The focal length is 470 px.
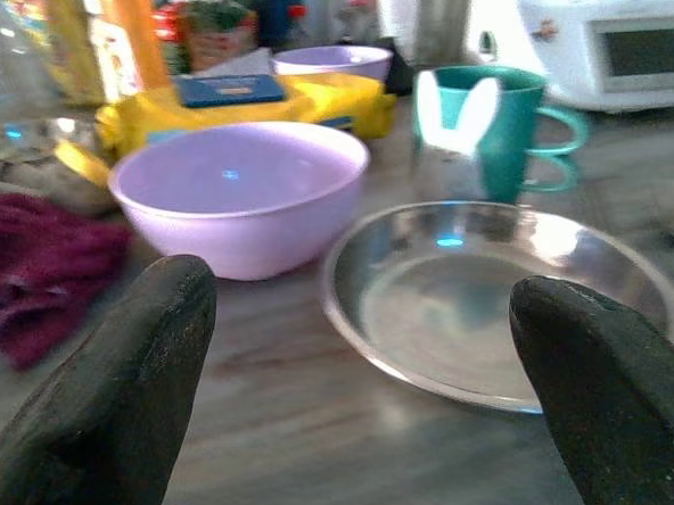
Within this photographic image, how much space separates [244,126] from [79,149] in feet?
0.340

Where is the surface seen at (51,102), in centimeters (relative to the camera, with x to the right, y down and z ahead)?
(-36.5, -19.1, 58.8)

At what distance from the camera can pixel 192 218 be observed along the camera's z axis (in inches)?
8.15

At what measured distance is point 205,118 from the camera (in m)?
0.370

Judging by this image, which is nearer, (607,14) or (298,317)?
(298,317)

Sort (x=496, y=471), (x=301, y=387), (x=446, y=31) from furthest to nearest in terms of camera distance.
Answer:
(x=446, y=31) > (x=301, y=387) > (x=496, y=471)

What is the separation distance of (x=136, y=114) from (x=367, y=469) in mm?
320

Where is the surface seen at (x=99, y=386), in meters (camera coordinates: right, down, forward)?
(-0.030, 0.017, 0.058)

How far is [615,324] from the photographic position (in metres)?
0.072

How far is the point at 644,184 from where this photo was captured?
361 mm

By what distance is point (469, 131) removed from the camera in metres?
0.266

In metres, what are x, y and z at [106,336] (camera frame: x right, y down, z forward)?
(-0.033, 0.012, 0.066)

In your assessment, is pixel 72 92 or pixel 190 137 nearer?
pixel 190 137

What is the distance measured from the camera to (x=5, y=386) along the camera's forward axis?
209 millimetres

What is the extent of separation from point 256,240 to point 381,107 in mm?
243

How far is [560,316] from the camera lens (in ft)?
0.270

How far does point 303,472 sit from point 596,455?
11.9 cm

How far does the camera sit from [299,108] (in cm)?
39.9

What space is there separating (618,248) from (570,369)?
18.7cm

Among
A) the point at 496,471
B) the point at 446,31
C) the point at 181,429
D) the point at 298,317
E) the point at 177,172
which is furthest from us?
the point at 446,31

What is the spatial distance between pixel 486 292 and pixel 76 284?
215mm

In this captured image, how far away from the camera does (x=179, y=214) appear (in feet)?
0.680
